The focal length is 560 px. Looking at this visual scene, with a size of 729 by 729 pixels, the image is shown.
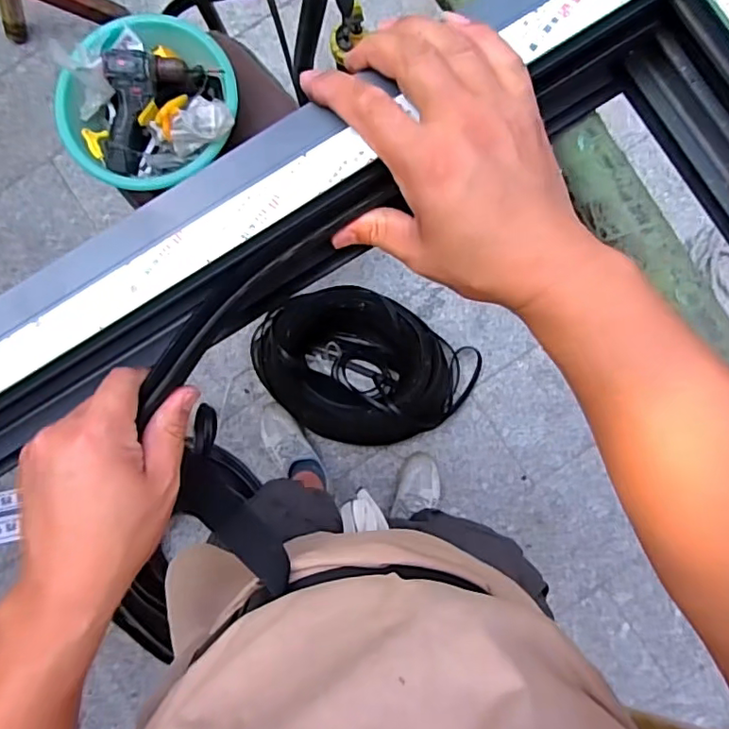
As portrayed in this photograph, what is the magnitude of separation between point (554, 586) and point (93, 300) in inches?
54.89

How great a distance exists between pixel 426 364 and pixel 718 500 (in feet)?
3.482

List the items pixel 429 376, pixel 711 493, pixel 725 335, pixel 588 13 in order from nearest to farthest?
pixel 711 493 → pixel 588 13 → pixel 725 335 → pixel 429 376

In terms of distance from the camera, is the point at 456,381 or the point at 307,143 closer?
the point at 307,143

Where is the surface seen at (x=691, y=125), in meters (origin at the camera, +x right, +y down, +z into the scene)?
(0.227, -0.166, 0.387)

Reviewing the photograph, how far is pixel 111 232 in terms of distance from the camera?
32.6 centimetres

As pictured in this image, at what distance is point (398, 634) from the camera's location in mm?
310

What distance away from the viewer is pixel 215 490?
4.500 feet

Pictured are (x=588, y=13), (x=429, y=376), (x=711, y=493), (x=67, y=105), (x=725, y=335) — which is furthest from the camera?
(x=429, y=376)

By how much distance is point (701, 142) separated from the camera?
38.8cm

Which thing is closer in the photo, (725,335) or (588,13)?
(588,13)

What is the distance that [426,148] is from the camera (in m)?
0.297

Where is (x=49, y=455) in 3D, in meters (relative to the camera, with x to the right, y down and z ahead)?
(-0.178, 0.051, 0.316)

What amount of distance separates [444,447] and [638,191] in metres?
1.110

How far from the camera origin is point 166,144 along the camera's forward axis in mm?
957

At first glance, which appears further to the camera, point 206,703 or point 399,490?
point 399,490

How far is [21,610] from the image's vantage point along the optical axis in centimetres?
31.3

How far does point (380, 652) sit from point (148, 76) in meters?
1.008

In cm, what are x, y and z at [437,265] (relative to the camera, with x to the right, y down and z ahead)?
(4.3, -5.7, 32.6)

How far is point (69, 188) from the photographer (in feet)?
5.054

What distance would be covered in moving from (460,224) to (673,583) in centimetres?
23.2

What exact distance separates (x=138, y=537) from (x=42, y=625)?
0.065 m

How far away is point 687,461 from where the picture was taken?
0.937 feet
